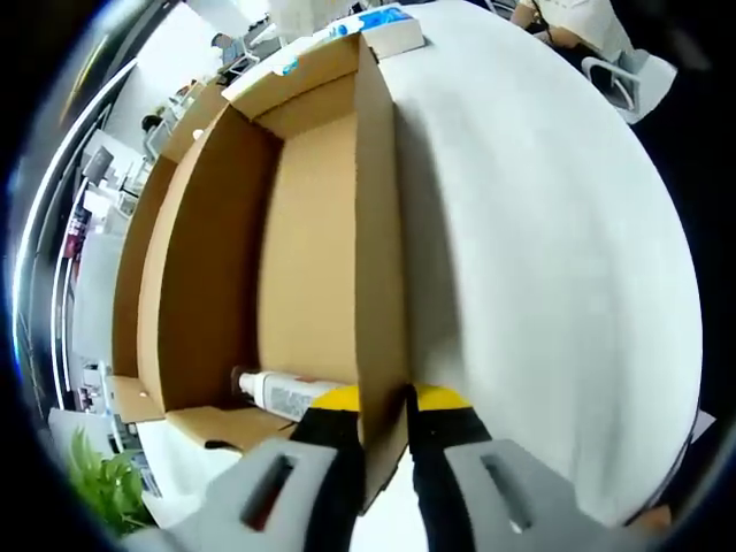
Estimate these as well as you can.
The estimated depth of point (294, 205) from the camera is 21 centimeters.
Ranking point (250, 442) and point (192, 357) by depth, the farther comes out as point (192, 357).
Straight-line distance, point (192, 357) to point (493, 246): 24 centimeters.
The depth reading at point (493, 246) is 15 centimeters.
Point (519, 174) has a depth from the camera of 16 centimeters.
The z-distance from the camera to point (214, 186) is 17 centimeters.
